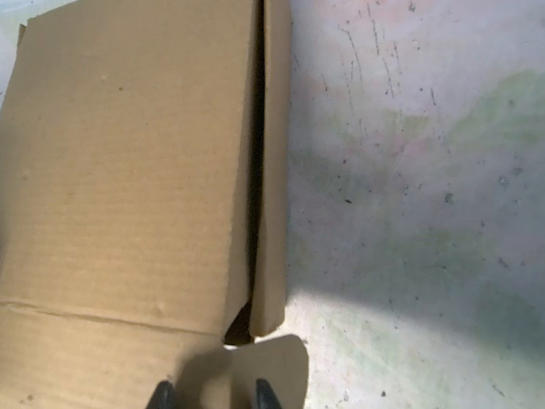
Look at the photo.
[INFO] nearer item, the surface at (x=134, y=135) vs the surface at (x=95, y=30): surface at (x=134, y=135)
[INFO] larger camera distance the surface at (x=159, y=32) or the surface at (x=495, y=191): surface at (x=495, y=191)
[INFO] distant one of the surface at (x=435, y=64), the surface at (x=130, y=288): surface at (x=435, y=64)
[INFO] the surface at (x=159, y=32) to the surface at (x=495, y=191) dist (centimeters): 16.0
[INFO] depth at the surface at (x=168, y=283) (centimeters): 10.2
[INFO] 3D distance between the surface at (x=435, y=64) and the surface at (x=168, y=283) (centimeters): 15.5
